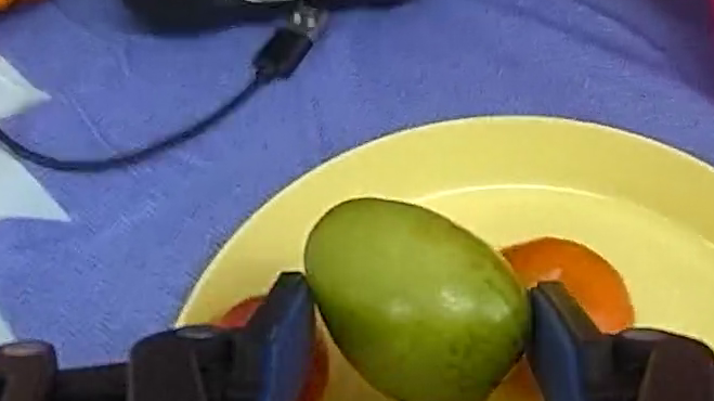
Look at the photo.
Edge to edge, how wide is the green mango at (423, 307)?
About 0.044 meters.
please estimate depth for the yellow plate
0.223 meters, roughly.
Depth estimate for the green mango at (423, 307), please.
0.136 meters from the camera.
